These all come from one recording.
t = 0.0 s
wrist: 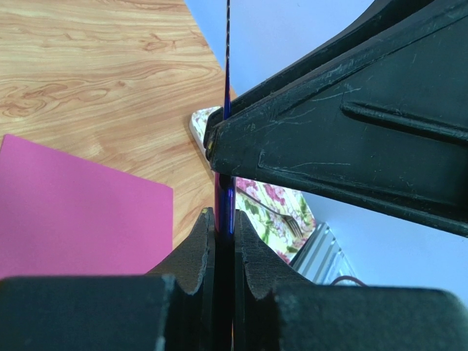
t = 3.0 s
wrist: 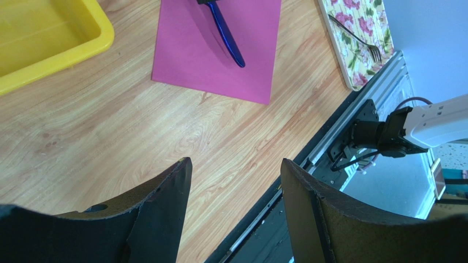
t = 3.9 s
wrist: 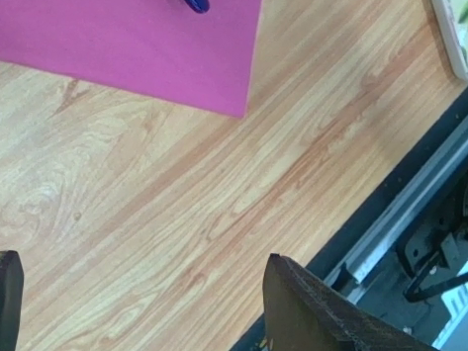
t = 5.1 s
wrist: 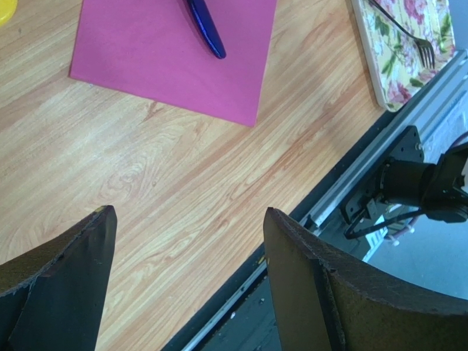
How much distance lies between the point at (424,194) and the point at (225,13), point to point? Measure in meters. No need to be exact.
0.34
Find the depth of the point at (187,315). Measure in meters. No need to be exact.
0.40
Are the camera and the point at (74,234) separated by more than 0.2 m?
No
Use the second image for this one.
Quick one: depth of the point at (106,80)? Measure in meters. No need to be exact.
0.28
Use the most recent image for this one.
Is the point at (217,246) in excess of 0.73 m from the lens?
No
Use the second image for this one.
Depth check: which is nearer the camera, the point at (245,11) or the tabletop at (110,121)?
tabletop at (110,121)
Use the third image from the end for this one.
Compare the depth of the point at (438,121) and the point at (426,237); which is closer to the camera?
point at (426,237)
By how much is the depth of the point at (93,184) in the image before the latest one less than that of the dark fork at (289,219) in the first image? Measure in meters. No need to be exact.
0.26
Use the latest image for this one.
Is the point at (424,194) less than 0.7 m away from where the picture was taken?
Yes
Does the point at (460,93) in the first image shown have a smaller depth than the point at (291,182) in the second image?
Yes
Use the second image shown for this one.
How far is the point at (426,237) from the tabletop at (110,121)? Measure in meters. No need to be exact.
0.31
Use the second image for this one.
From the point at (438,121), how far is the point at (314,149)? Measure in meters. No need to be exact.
0.21
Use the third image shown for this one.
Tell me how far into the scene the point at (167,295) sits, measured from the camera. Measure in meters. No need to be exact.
0.40
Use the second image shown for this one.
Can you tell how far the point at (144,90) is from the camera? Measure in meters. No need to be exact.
0.31
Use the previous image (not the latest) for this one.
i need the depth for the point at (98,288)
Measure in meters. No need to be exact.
0.36
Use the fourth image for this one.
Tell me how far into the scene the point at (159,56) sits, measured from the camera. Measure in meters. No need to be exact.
0.34
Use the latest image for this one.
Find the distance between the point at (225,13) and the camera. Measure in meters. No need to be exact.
0.38
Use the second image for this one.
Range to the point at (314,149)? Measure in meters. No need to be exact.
0.50
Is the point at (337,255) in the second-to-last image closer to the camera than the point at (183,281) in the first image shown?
No
